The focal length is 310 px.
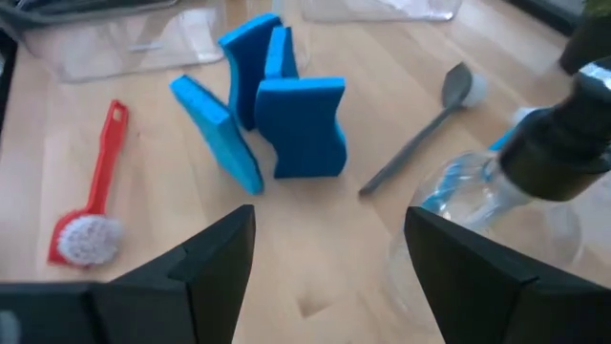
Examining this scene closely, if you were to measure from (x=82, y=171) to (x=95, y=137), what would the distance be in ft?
0.15

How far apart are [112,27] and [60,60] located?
3.63 inches

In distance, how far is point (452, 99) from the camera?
0.34 metres

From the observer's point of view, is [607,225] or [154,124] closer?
[607,225]

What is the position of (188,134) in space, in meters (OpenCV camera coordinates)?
(-0.128, -0.039, 0.339)

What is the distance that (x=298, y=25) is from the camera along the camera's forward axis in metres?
0.46

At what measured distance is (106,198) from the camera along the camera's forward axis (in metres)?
0.29

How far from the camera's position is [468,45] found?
42.1 centimetres

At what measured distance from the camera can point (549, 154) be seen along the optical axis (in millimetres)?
105

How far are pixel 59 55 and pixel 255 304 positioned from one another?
451mm

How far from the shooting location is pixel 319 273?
0.25 metres

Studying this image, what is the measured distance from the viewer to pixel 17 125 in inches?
13.99

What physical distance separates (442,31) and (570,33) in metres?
0.16

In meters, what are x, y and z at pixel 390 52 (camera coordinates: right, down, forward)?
(0.117, -0.160, 0.418)

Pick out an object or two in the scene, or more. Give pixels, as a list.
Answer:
- small clear black-capped bottle (496, 206)

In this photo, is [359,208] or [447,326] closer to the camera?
[447,326]

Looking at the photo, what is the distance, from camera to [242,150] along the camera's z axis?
0.25m

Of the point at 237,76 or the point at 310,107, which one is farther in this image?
the point at 237,76
